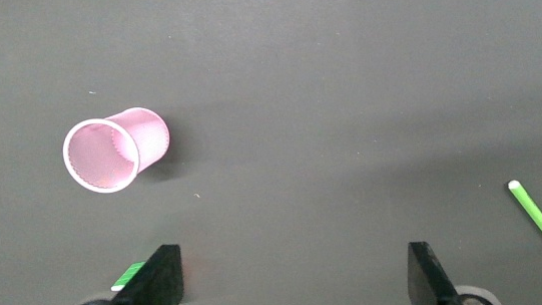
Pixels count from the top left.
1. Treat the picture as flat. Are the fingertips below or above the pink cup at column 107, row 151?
below
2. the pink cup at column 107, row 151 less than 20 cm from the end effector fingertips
no
